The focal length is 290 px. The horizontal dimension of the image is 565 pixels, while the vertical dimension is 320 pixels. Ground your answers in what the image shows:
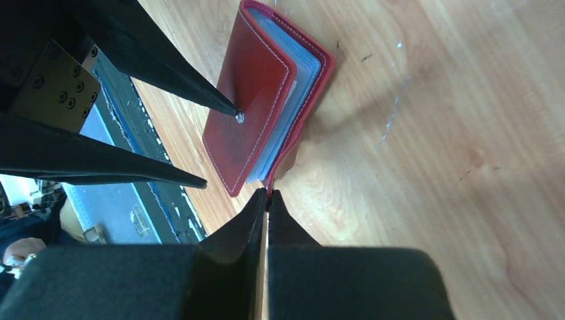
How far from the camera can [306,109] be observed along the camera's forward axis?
16.1 cm

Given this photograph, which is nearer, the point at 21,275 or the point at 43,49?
the point at 21,275

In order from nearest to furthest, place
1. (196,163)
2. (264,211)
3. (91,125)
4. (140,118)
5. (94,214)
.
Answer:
(264,211) → (196,163) → (140,118) → (91,125) → (94,214)

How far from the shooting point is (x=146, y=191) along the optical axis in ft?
1.243

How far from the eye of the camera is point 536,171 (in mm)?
117

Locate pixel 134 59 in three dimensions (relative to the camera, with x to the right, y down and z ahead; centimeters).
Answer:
(-7.2, -4.9, 14.2)

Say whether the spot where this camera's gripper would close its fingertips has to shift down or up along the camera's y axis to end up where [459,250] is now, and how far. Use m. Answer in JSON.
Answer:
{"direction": "down", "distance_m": 0.027}

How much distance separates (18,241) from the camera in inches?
31.71

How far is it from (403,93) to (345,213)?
82 mm

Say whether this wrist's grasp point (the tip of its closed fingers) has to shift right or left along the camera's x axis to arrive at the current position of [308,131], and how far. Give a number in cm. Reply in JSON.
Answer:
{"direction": "right", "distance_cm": 2.5}

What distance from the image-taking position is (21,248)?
79.7 centimetres

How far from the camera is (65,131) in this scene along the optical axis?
0.112 metres

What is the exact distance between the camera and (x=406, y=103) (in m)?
0.143

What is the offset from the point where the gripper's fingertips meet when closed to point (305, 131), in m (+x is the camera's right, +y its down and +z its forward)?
(0.023, -0.037, 0.039)

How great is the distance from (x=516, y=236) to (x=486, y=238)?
0.012 m

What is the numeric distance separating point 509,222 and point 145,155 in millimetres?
359

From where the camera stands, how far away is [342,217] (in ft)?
0.614

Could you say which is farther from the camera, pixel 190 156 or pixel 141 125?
pixel 141 125

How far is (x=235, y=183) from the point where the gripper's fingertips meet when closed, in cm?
4.8

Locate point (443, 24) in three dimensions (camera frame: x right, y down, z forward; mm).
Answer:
(71, -58, 124)

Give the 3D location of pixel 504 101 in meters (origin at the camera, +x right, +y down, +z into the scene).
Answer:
(0.093, -0.024, 0.117)

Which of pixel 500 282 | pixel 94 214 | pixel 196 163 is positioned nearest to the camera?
pixel 500 282

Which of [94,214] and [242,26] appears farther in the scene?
[94,214]

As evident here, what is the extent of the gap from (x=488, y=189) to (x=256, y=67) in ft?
0.421

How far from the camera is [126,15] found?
121 millimetres

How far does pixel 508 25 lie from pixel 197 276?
5.54 inches
